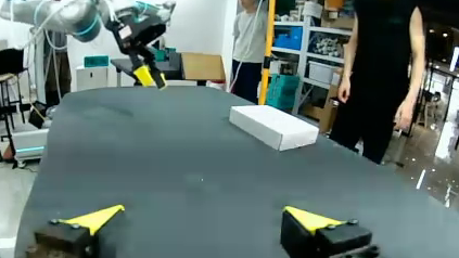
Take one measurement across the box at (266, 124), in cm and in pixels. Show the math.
Physical span ~ 22.9 cm
Edge pixels: (230, 110), (311, 143)
Span in the image = sqrt((311 - 230)**2 + (143 - 110)**2) = 87 px
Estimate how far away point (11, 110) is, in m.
2.251
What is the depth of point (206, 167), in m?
0.394
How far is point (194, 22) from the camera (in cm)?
360.6
